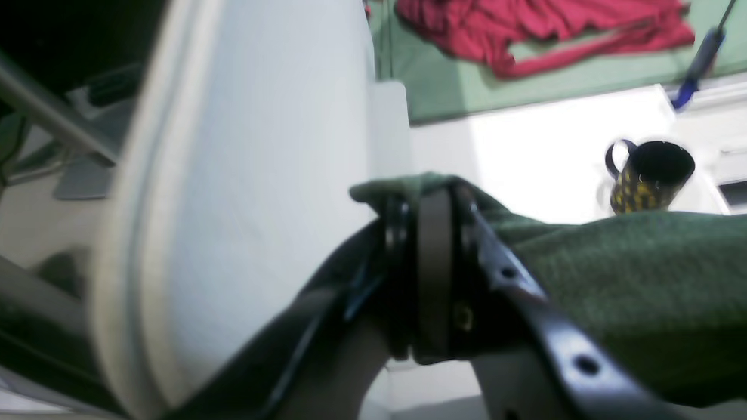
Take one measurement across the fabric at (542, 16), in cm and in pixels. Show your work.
True size: about 54.2 cm
Edges: (402, 16), (680, 16)
Apparent size = 680 - 402 = 278 px
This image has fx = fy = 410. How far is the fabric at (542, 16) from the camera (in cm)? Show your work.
Distance from the camera = focal length * true size / apparent size = 410 * 54.2 / 278 = 79.9 cm
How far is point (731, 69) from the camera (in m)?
0.72
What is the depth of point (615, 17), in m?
0.79
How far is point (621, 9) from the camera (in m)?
0.80
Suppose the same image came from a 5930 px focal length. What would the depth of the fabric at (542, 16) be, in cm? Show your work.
Distance from the camera = focal length * true size / apparent size = 5930 * 54.2 / 278 = 1156.1 cm
